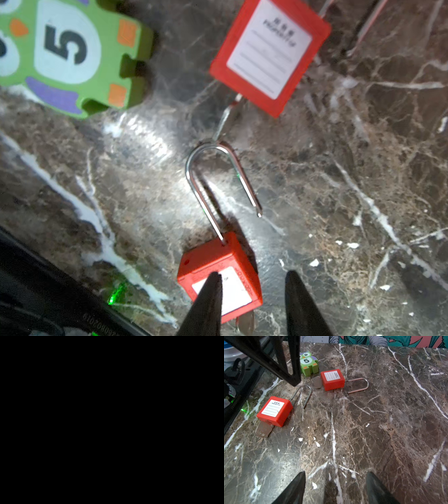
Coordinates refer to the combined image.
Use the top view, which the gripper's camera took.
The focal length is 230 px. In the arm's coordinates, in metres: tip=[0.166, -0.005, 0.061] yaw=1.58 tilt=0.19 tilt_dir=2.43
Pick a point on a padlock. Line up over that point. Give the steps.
Padlock: at (214, 256)
Spot straight below the gripper: (238, 209)
Error right in the image ≈ -0.015 m
Error up in the image ≈ -0.019 m
Image right, in the arm's axes = (cos(yaw), sin(yaw)) = (cos(1.58), sin(1.58)) = (-0.009, 1.000)
Image up, in the arm's axes = (-sin(yaw), cos(yaw)) = (-1.000, -0.009)
Move = error right × image right + error up × image up = -0.015 × (-0.009, 1.000) + (-0.019) × (-1.000, -0.009) = (0.019, -0.015) m
Target = tip + move = (0.166, -0.005) + (0.019, -0.015) = (0.185, -0.020) m
Distance to move = √(0.019² + (-0.015)²) = 0.024 m
Lined up already (within 0.02 m)? 0.024 ≥ 0.02, so no
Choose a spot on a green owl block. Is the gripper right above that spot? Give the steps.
Green owl block: at (45, 37)
Spot straight below the gripper: (238, 209)
Error right in the image ≈ -0.078 m
Error up in the image ≈ 0.091 m
Image right, in the arm's axes = (cos(yaw), sin(yaw)) = (cos(1.58), sin(1.58)) = (-0.009, 1.000)
Image up, in the arm's axes = (-sin(yaw), cos(yaw)) = (-1.000, -0.009)
Move = error right × image right + error up × image up = -0.078 × (-0.009, 1.000) + 0.091 × (-1.000, -0.009) = (-0.090, -0.079) m
Target = tip + move = (0.166, -0.005) + (-0.090, -0.079) = (0.076, -0.084) m
Distance to move = √((-0.090)² + (-0.079)²) = 0.120 m
Lined up (within 0.02 m)? 0.120 ≥ 0.02, so no
